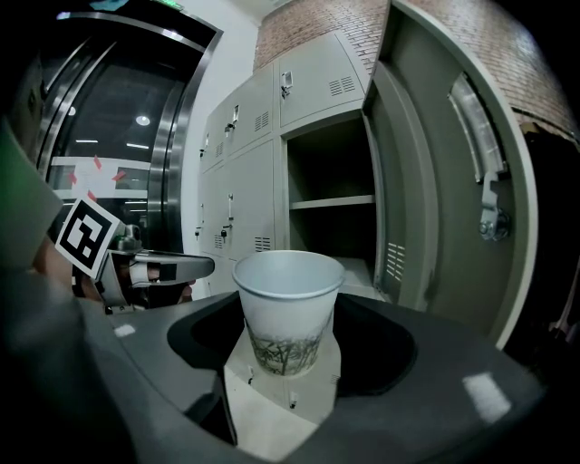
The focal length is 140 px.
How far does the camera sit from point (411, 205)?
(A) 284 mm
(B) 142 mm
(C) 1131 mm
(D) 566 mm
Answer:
(B)
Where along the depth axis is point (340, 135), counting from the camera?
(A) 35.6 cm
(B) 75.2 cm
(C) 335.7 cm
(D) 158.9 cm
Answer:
(A)
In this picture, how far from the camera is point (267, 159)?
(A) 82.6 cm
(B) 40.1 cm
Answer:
(B)
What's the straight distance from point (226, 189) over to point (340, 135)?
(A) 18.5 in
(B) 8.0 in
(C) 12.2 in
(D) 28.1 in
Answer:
(A)
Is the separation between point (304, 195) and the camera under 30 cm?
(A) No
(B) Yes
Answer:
(A)
